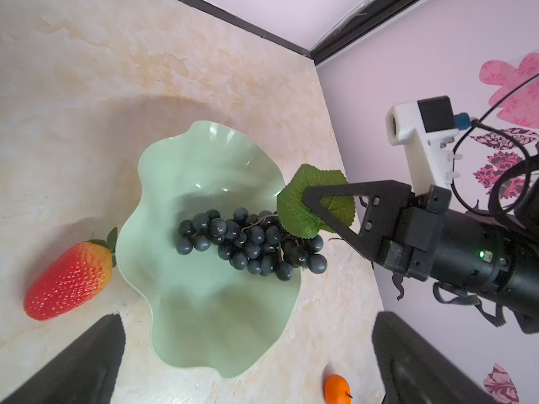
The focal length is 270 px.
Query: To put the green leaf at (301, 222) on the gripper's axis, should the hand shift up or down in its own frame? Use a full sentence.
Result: In the end effector's frame, the vertical direction toward the green leaf at (301, 222) is down.
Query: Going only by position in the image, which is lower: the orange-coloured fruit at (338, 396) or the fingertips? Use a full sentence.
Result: In the image, the orange-coloured fruit at (338, 396) appears lower than the fingertips.
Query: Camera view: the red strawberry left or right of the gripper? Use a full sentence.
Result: Relative to the end effector, the red strawberry falls on the left.
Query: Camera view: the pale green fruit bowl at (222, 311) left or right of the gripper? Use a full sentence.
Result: Relative to the end effector, the pale green fruit bowl falls on the left.
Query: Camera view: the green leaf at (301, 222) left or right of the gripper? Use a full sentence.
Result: Relative to the end effector, the green leaf at (301, 222) falls on the right.
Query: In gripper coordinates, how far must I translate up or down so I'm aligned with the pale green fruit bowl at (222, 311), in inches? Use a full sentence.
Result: The up/down move of the end effector in its own frame that lines it up with the pale green fruit bowl at (222, 311) is 6.6 inches down.
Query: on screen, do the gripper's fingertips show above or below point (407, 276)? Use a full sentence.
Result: In the camera image, the gripper's fingertips are below point (407, 276).
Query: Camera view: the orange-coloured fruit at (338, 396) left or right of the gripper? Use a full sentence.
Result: Relative to the end effector, the orange-coloured fruit at (338, 396) falls on the right.
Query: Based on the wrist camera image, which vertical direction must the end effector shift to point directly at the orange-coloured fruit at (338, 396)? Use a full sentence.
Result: Going by the hand-eye camera, the hand must shift toward the orange-coloured fruit at (338, 396) down.
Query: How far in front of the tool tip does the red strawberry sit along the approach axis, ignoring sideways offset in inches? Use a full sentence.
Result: For the fingertips to be even with the red strawberry, the arm must advance 3.4 inches.
